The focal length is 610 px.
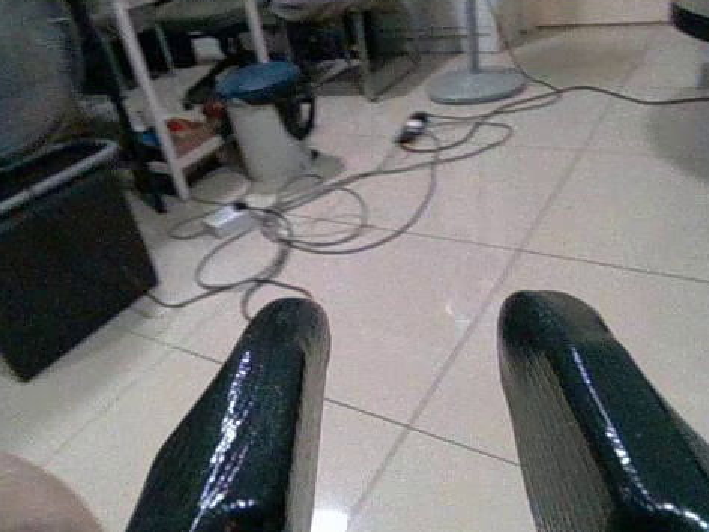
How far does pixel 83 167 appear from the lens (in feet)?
4.18

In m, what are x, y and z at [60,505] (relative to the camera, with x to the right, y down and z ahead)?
(-0.255, 0.208, 0.540)

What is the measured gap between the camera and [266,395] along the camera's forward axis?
0.07 m

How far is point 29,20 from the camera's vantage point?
117.9 centimetres

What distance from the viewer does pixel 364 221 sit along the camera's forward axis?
152.4 centimetres

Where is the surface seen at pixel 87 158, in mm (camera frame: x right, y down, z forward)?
(-552, -223, 1287)

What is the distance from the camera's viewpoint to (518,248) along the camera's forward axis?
4.347 feet

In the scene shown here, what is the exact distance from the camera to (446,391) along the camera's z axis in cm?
103.7

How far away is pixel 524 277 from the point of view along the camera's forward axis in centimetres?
124.3

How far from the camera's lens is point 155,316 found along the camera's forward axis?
4.431 feet

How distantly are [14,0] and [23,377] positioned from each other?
720mm

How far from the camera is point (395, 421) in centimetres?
100.6

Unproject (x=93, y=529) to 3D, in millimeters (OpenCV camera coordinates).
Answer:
(-221, 224, 527)

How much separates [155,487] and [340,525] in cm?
89.0
